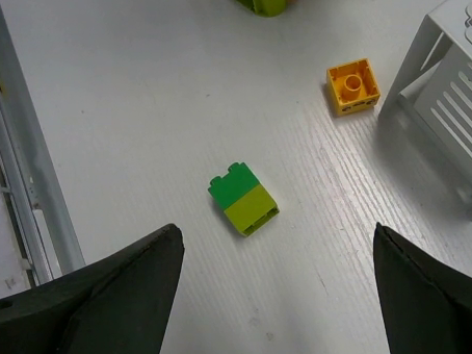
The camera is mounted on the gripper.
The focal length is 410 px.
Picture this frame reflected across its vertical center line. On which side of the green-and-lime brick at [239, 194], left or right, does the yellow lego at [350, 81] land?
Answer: left
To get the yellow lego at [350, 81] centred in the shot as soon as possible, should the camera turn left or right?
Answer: right
